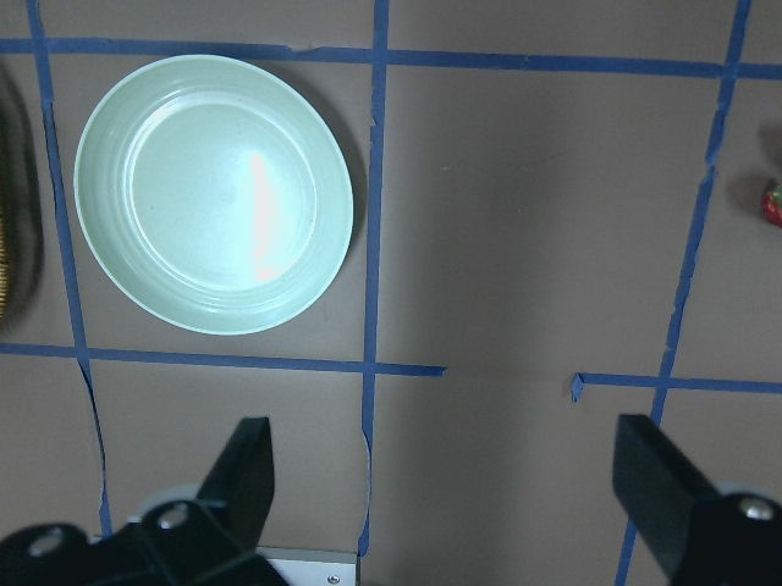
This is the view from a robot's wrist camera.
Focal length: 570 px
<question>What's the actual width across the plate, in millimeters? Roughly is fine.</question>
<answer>196</answer>
